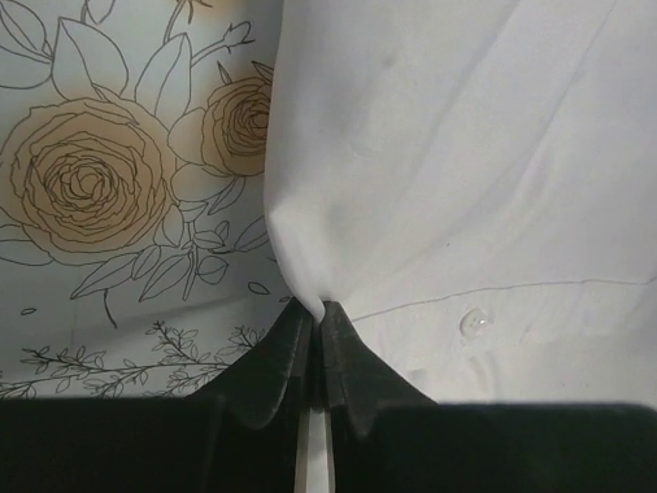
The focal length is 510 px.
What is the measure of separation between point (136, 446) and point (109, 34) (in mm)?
100

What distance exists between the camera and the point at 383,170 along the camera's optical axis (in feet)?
0.506

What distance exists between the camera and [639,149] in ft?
0.727

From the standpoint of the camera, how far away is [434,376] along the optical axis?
0.703 ft

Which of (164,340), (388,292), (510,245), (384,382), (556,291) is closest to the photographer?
(384,382)

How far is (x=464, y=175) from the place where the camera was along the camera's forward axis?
0.173m

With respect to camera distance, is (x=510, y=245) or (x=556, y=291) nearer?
(x=510, y=245)

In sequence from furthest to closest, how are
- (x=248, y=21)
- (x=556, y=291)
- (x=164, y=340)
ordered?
(x=556, y=291)
(x=164, y=340)
(x=248, y=21)

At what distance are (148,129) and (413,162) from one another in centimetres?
8.0

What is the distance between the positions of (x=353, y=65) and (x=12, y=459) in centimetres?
12.3

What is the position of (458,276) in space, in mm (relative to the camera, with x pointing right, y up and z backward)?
(50, -12, -196)

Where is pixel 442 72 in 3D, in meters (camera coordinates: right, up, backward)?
(0.033, 0.051, -0.150)

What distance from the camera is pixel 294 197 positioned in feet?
0.467

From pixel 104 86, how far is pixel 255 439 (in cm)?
9.4

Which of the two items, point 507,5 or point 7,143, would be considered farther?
point 507,5

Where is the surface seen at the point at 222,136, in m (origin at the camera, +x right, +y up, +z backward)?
(-0.027, 0.028, -0.130)

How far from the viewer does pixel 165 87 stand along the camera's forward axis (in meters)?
0.117

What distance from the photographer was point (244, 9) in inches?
4.66

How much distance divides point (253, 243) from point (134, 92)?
0.054 m

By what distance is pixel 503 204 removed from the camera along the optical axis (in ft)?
0.625

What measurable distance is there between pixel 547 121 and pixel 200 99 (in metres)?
0.128

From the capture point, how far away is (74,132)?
11.1 cm
